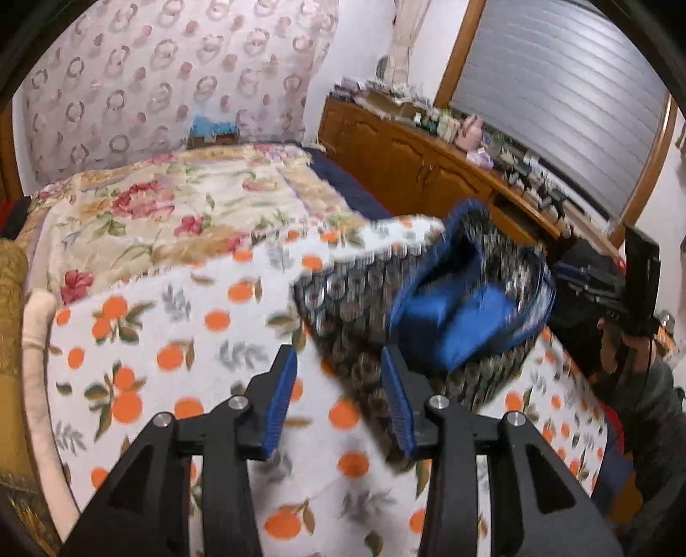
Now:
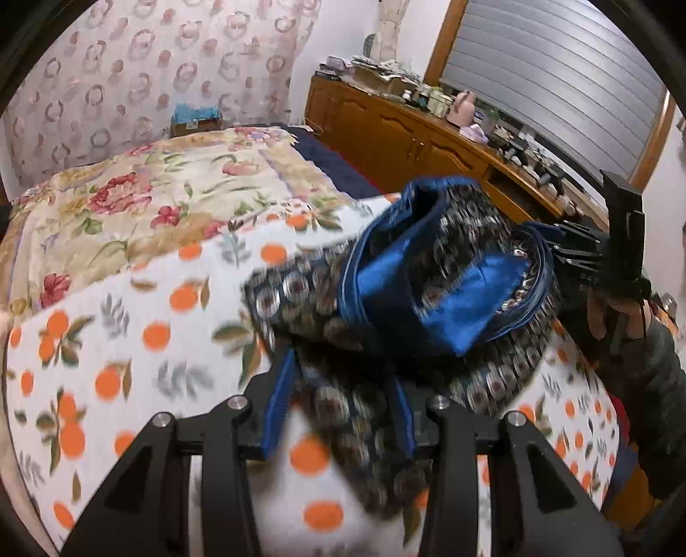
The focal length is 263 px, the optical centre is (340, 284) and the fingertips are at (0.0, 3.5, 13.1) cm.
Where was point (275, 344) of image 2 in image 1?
[322, 329]
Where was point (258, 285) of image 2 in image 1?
[306, 285]
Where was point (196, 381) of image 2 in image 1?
[253, 357]
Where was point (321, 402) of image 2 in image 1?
[359, 365]
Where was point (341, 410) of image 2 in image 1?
[376, 371]
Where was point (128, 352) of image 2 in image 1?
[190, 333]
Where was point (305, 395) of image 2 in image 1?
[343, 365]
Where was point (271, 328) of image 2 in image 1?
[317, 316]
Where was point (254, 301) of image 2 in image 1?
[302, 296]
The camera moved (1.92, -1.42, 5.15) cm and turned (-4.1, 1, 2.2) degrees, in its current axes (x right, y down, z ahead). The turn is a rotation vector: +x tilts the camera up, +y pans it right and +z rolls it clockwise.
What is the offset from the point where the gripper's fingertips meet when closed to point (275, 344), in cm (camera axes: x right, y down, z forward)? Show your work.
Same point in image 1: (322, 329)
Lens distortion: small
Corrected for the turn = (322, 329) rotated by (4.1, -1, -2.2) degrees = (319, 311)
Shift in x = 319 - 275 = 44 px
Pixels from centre = 319 - 340 = -21 px
Depth = (focal length × move right - pixels from centre × move ahead) / shift = (263 × 1.92 - (-21) × 5.15) / 44 = (504.96 - (-108.15)) / 44 = 613.11 / 44 = 13.9 cm
Right of the camera ≈ -3.6 cm
Down from the camera ≈ 3.3 cm
From the fingertips = (right, down, depth) - fingertips = (-3.6, 3.3, 13.9) - (0.0, 3.5, 13.1) = (-3.6, -0.2, 0.8) cm
Is that point where the fingertips would close? maybe
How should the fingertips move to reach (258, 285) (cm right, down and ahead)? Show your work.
Same point in image 1: (306, 285)
Lens distortion: small
Corrected for the turn = (306, 285) rotated by (4.1, -1, -2.2) degrees = (301, 268)
Shift in x = 301 - 258 = 43 px
Pixels from centre = 301 - 340 = -39 px
Depth = (focal length × move right - pixels from centre × move ahead) / shift = (263 × 1.92 - (-39) × 5.15) / 43 = (504.96 - (-200.85)) / 43 = 705.81 / 43 = 16.4 cm
Right of the camera = (x - centre x) × depth / focal length = (258 - 340) × 16.4 / 263 = -5.1 cm
Down from the camera = (y - centre y) × depth / focal length = (285 - 284) × 16.4 / 263 = 0.1 cm
From the fingertips = (right, down, depth) - fingertips = (-5.1, 0.1, 16.4) - (0.0, 3.5, 13.1) = (-5.1, -3.4, 3.3) cm
Is that point where the fingertips would close? no
